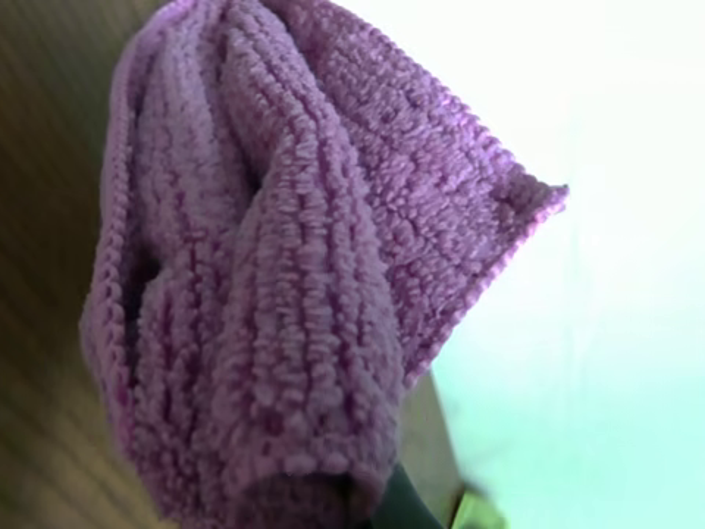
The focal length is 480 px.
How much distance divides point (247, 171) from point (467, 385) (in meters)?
0.553

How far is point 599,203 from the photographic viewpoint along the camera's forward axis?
384 millimetres

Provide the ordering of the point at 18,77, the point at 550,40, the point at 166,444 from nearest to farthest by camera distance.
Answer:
the point at 166,444 → the point at 18,77 → the point at 550,40

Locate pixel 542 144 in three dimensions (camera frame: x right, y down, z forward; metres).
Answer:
(0.141, -0.089, 0.362)

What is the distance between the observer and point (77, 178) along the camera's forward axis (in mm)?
163

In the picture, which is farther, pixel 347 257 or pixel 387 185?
pixel 387 185

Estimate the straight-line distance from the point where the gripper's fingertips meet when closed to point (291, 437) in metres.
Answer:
0.039

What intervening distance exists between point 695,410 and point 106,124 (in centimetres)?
60.9

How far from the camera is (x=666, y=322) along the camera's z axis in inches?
17.68

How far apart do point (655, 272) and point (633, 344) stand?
96 millimetres

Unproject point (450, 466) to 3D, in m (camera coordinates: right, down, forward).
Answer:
(0.142, 0.295, 0.702)

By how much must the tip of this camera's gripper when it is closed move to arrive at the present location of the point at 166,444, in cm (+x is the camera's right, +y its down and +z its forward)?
(-2.0, -0.9, -2.9)

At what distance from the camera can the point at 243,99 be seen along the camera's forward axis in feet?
0.293

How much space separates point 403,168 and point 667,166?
1.114 feet

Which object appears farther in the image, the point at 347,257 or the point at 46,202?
the point at 46,202

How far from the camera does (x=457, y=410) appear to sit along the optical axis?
636mm

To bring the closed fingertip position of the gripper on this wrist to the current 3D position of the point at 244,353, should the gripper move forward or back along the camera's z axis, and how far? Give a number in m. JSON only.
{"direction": "back", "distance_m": 0.031}

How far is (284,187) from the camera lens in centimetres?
7.6

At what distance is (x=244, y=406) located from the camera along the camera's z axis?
61mm

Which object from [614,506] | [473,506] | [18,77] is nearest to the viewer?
[18,77]

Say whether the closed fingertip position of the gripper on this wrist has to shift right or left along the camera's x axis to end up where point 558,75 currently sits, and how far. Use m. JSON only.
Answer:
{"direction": "right", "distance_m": 0.144}

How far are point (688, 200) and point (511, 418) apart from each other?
0.351 metres

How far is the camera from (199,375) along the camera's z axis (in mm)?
70

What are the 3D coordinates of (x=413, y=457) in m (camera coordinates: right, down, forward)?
(0.067, 0.216, 0.535)

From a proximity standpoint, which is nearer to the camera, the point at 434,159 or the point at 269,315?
the point at 269,315

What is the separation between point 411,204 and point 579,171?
1.067 ft

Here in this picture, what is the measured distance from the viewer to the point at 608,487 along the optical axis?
2.182 ft
